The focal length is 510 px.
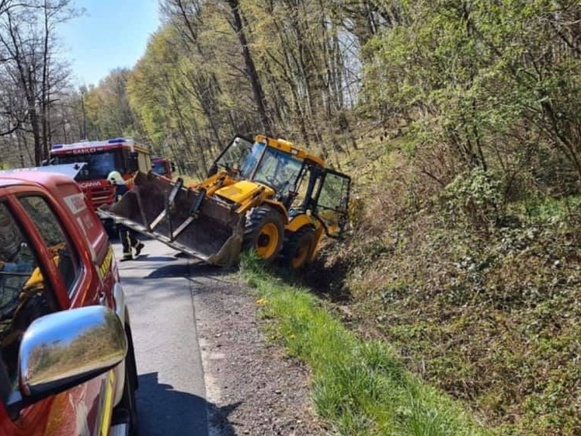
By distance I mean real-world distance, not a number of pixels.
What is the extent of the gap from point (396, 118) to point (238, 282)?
544 centimetres

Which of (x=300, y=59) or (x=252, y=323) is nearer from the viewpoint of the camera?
(x=252, y=323)

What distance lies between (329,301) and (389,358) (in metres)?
3.95

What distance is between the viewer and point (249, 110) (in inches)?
1310

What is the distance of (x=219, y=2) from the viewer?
77.0 ft

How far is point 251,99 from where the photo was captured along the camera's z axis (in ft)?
105

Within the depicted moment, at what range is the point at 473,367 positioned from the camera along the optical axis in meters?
5.65

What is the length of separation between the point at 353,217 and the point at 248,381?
28.2ft

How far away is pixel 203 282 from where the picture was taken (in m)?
8.02

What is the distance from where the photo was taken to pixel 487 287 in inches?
276

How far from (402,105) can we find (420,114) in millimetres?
391

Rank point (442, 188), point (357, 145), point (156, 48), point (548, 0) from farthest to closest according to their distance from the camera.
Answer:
point (156, 48)
point (357, 145)
point (442, 188)
point (548, 0)

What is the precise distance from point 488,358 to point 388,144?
5829mm

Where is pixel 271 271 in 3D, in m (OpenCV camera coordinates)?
(-0.35, 0.98, 9.22)

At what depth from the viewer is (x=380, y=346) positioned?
5.14m

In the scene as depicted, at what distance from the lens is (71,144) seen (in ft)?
48.3

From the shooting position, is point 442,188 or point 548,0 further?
point 442,188

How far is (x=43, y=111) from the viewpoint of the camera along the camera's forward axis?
30.8m

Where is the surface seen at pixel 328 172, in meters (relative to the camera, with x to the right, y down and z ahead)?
(0.77, -0.95, 10.51)

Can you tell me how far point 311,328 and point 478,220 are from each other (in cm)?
456

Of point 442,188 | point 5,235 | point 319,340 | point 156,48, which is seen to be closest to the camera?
point 5,235

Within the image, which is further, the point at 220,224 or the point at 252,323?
the point at 220,224

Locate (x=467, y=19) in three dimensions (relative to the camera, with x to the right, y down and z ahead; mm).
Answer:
(2404, -2696, 6988)
